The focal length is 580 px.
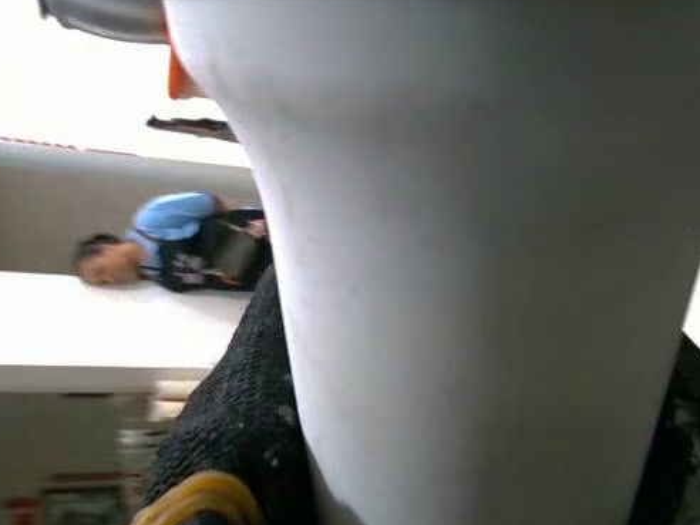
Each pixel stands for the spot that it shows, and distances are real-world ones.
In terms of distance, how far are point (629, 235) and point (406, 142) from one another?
0.073ft

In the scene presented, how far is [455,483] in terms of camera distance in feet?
0.172

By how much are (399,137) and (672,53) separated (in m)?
0.022

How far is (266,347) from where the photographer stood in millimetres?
65

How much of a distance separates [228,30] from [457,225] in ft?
0.087

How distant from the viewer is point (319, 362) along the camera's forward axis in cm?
5.5

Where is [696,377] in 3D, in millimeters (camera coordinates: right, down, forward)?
(38, 13, 61)

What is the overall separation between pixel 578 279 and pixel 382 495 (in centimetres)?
2.7

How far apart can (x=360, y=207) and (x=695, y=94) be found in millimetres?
29

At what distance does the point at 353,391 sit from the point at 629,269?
1.11 inches

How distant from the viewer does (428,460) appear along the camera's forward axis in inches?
2.06

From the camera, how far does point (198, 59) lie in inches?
2.20

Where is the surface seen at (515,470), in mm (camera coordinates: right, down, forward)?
(15, 19, 52)

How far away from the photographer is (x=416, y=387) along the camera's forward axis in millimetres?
52

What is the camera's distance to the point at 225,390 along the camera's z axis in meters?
0.061

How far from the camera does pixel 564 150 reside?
0.045 metres

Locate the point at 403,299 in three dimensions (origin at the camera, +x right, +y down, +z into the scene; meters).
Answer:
(0.005, 0.003, 0.053)

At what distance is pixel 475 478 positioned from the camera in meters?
0.052
